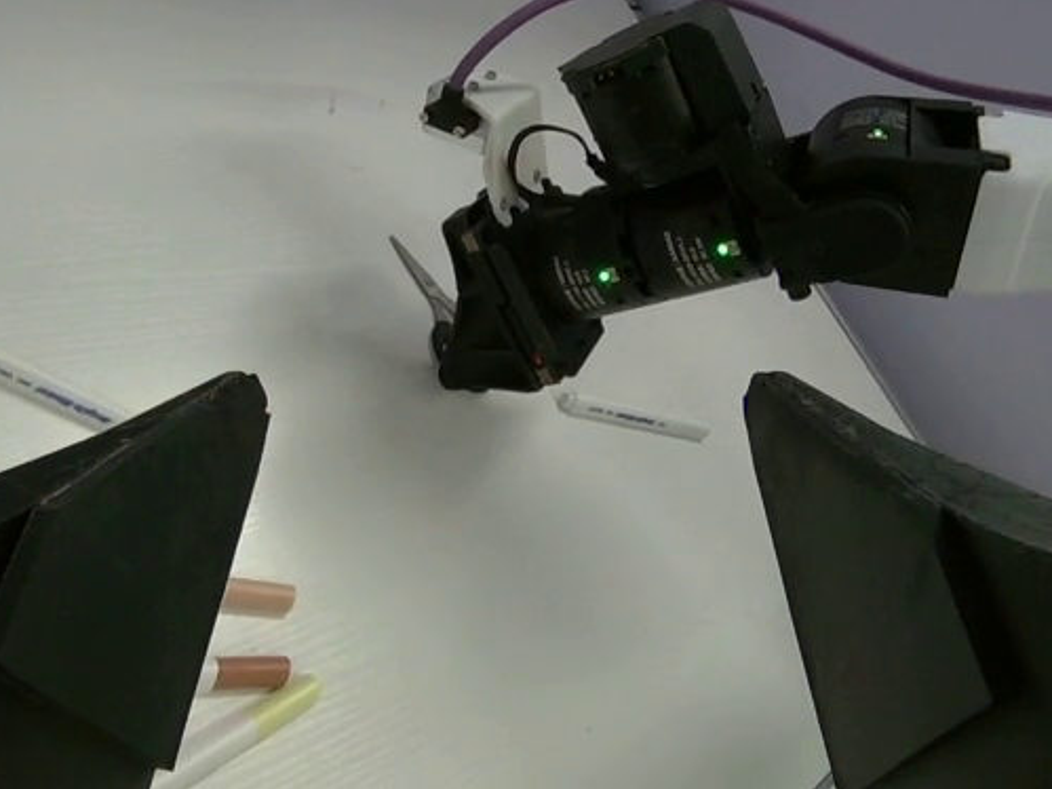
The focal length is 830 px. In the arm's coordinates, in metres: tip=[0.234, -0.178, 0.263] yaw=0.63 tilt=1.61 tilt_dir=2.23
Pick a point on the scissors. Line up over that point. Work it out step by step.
Scissors: pixel (424, 283)
Where the gripper would land: (160, 724)
Gap right in the picture ~ 0.082 m
Gap up in the picture ~ 0.264 m
Picture right, in the arm's axes = (cos(yaw), sin(yaw)) = (cos(0.63), sin(0.63)) = (0.808, 0.589)
Picture up, in the arm's axes = (-sin(yaw), cos(yaw)) = (-0.589, 0.808)
Move = gap right * picture right + gap up * picture up = 0.082 * (0.808, 0.589) + 0.264 * (-0.589, 0.808) = (-0.089, 0.262) m
Goal = tip + move = (0.234, -0.178) + (-0.089, 0.262) = (0.145, 0.084) m
Length of the move = sqrt((-0.089)**2 + 0.262**2) = 0.277 m
Already lined up (within 0.02 m)? 0.277 >= 0.02, so no
